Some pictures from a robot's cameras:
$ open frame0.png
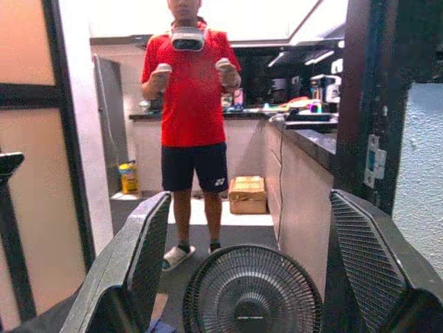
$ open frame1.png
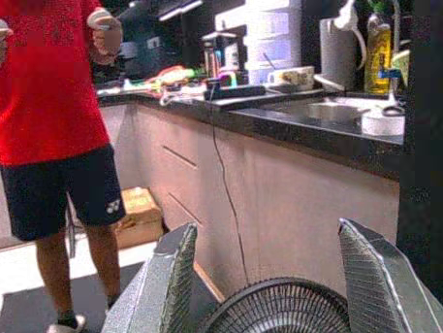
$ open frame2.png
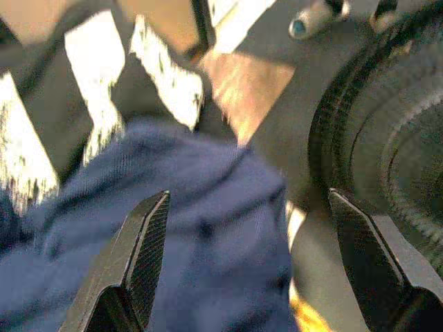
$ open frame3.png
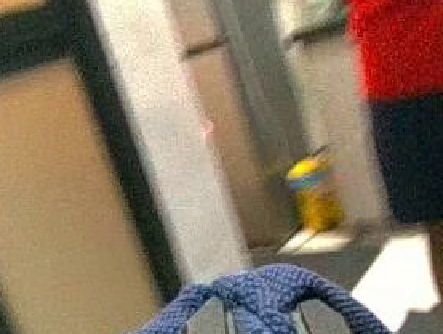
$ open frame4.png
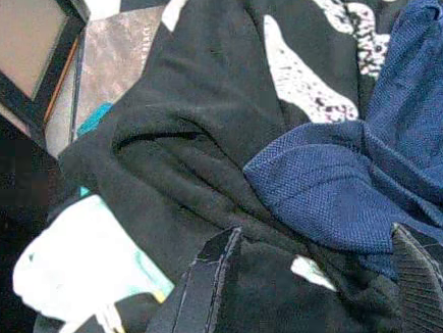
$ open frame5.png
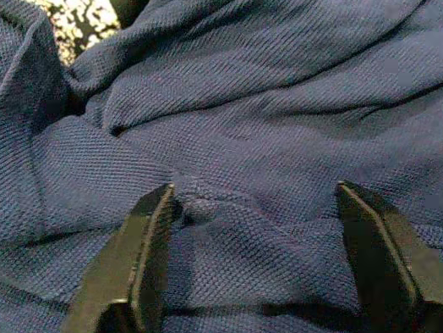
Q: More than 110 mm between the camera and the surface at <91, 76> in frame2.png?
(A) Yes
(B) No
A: (A) Yes
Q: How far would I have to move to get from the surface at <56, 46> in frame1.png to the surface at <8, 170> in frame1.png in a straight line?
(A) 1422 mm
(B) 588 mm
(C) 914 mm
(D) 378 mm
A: (D) 378 mm
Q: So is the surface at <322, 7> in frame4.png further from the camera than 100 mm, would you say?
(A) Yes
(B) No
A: (A) Yes
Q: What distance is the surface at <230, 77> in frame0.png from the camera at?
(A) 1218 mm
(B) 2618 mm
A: (A) 1218 mm
